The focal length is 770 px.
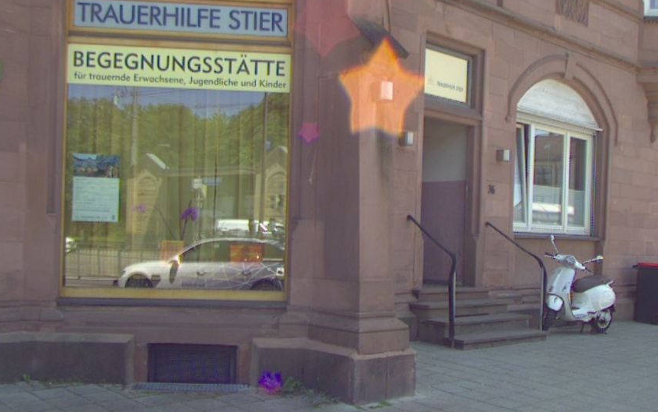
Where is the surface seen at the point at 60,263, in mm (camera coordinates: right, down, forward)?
(-2439, 502, 6839)

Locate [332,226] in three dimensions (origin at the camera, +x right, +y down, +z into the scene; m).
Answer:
(0.02, 0.18, 6.88)

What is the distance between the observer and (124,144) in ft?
24.6

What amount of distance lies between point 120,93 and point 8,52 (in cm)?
120

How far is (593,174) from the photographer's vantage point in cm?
1413

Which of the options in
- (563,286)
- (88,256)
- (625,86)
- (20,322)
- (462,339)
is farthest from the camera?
(625,86)

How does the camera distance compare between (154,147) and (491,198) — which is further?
(491,198)

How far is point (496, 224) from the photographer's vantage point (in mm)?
11420

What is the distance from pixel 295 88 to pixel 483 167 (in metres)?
4.87

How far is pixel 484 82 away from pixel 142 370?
685 cm

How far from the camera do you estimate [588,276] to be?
39.0 ft

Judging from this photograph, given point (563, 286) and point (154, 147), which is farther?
point (563, 286)

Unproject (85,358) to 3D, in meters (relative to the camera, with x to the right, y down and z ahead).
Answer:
(-2.10, 1.26, 6.48)

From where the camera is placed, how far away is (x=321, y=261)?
698 cm

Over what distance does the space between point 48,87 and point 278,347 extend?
2996 mm

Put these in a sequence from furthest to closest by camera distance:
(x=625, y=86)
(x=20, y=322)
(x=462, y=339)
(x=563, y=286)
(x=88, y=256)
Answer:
(x=625, y=86), (x=563, y=286), (x=462, y=339), (x=88, y=256), (x=20, y=322)

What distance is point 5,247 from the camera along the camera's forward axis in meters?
6.51

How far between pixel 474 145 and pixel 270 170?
4.63 m

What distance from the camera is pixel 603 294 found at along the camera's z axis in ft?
38.7

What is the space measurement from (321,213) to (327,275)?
541mm

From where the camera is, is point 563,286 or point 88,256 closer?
point 88,256

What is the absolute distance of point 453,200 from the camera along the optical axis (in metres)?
11.7

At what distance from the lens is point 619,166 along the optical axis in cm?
1422
